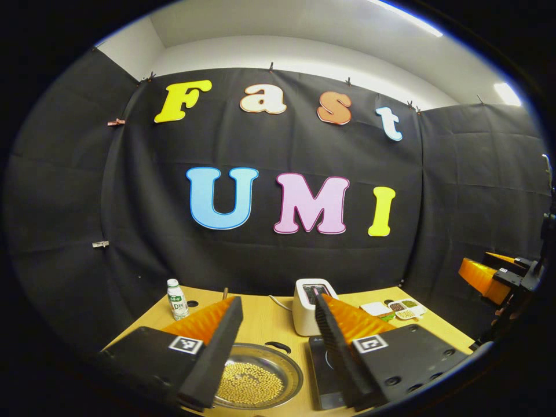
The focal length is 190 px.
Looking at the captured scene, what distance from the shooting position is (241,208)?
0.836 m

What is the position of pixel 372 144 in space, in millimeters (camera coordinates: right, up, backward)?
(538, 415, -899)

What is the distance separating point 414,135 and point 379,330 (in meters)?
1.409

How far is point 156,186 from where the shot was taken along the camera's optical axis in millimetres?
768

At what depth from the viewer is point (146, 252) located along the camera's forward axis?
76.1cm

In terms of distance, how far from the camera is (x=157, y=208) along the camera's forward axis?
2.526 ft

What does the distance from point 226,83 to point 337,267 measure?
132.1 cm

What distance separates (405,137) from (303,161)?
767 mm

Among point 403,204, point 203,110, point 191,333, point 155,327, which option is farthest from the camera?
point 403,204

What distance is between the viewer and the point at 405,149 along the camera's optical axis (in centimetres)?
92.4

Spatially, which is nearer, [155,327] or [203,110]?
[155,327]

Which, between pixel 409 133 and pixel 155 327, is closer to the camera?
pixel 155 327

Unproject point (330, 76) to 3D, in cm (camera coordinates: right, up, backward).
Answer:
(35.1, 100.6, -90.0)

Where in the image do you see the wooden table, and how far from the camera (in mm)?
[266,321], 563 mm

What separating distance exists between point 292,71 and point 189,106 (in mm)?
670

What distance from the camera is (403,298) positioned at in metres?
0.618

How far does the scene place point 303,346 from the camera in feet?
1.380

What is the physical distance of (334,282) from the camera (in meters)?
0.890
